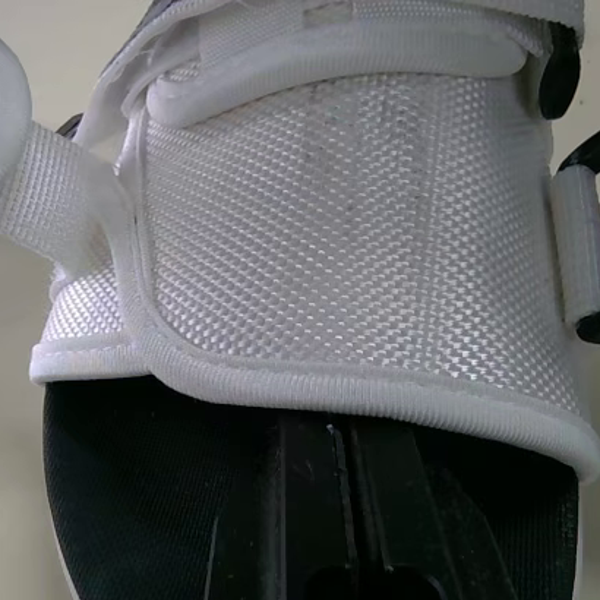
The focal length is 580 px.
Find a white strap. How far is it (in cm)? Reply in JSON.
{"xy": [575, 204], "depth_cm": 9.7}
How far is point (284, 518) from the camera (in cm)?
6.1
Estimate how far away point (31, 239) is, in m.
0.09
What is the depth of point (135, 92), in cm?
10.9
